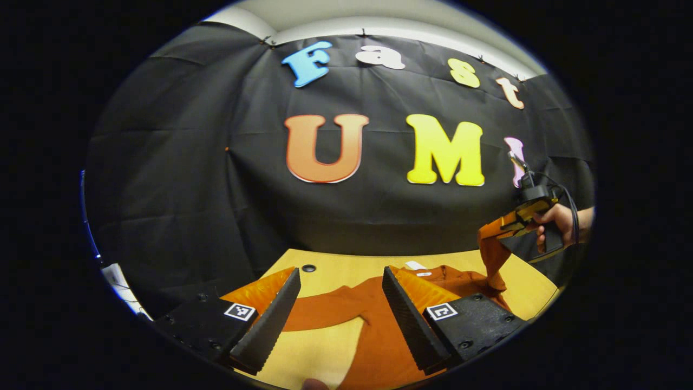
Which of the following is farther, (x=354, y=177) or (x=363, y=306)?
(x=354, y=177)

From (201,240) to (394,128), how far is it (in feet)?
2.924

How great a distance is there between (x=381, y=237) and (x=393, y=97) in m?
0.612

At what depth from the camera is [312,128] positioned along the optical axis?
586mm

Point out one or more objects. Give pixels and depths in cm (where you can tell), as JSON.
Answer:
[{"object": "black cloth wall", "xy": [379, 216], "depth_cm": 60.3}, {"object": "wooden table", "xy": [325, 352]}, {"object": "orange long-sleeved garment", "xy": [379, 325], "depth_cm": 28.3}]

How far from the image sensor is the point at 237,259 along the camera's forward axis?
0.605 metres

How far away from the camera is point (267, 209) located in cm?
65.7

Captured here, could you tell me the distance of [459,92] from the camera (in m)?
0.496

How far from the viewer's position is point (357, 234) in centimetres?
64.0

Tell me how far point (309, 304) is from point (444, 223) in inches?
22.13

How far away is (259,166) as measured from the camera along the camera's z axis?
0.604 metres

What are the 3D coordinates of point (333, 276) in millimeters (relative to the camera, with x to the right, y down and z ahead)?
(-38, 294, 525)

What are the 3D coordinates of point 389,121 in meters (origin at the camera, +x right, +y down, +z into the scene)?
(0.160, -0.316, 0.555)

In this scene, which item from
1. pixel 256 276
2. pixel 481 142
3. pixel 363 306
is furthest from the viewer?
pixel 256 276

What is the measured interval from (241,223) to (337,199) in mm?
438

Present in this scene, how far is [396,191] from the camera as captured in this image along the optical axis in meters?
0.577

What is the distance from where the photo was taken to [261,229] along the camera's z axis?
2.252ft

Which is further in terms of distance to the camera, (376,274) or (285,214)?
(285,214)
